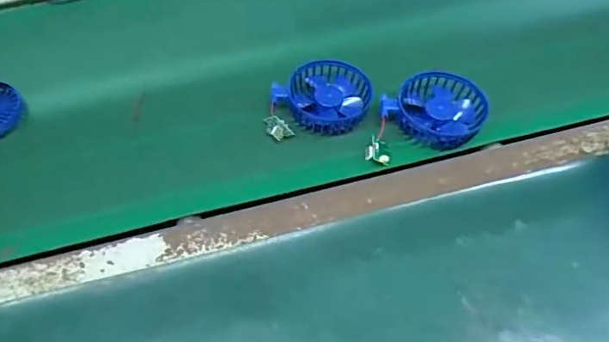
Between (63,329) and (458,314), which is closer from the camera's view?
(63,329)

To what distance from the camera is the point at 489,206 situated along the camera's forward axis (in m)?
0.490

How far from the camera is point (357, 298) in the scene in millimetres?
416

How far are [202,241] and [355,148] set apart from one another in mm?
190

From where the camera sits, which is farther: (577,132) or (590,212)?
(577,132)

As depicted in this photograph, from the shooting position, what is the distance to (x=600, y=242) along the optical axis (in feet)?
1.563

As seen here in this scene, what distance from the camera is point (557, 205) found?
1.631 feet

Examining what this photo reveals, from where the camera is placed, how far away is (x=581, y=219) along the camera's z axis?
490mm

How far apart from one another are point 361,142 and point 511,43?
1.051 ft

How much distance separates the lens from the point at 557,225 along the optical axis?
0.486m

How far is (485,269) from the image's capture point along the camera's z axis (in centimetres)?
45.0

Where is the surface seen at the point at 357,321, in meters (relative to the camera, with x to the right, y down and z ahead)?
(0.042, 0.125, 0.405)

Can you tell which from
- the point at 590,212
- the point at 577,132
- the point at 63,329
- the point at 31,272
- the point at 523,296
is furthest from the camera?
the point at 577,132

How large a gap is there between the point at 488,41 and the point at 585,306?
1.308 feet

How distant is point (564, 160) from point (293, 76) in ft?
0.945

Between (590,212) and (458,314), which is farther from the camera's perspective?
(590,212)

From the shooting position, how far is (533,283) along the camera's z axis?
447mm

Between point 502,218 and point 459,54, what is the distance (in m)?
0.295

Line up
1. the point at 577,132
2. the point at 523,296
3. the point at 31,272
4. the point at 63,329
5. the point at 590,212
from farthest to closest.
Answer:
the point at 577,132 → the point at 590,212 → the point at 523,296 → the point at 31,272 → the point at 63,329

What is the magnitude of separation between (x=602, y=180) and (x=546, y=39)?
0.261 meters

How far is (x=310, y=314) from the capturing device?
40.2 cm

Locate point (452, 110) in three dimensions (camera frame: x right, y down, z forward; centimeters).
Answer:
(15.3, -6.3, 54.1)

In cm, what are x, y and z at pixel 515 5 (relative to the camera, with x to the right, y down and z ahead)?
(29.8, -23.7, 75.5)
